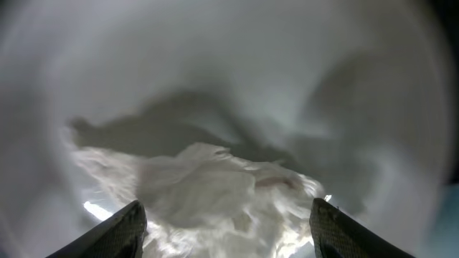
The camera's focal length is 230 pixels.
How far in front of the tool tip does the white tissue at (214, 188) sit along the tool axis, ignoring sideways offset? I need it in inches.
0.8 inches
